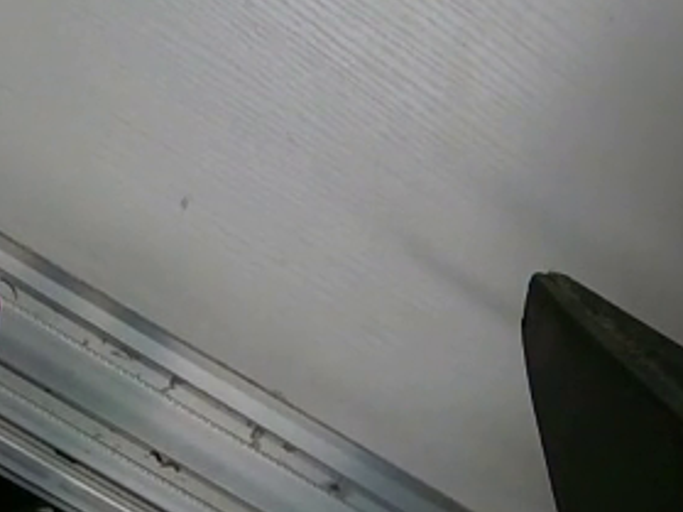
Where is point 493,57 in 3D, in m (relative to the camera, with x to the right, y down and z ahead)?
(0.064, -0.084, 0.404)

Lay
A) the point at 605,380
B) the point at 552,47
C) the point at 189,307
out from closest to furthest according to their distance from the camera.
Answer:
the point at 605,380 → the point at 189,307 → the point at 552,47

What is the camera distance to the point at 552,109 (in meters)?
0.41

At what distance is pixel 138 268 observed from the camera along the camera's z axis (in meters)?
0.37

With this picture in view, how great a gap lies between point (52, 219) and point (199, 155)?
0.06 m

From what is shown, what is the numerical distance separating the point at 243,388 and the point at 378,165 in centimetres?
10.6

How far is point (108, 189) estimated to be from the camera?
0.37 metres

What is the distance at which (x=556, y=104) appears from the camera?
412mm

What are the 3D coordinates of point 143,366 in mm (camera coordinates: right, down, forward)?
(-81, 44, 391)

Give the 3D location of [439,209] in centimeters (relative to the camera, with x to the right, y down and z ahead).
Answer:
(4.0, -2.0, 40.3)

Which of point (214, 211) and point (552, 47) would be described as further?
point (552, 47)

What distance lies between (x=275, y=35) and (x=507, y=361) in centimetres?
16.7

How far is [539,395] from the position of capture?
0.472 feet

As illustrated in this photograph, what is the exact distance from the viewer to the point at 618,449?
11.0 centimetres

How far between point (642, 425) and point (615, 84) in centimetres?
34.1

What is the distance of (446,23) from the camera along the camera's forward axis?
0.40m

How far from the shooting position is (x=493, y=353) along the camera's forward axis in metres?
0.41

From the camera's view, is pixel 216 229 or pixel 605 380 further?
pixel 216 229

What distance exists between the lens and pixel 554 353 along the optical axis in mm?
135

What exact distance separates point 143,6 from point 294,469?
198 millimetres

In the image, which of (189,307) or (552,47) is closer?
(189,307)

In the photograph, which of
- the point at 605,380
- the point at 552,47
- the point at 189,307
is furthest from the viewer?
the point at 552,47

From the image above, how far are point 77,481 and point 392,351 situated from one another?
13.5cm
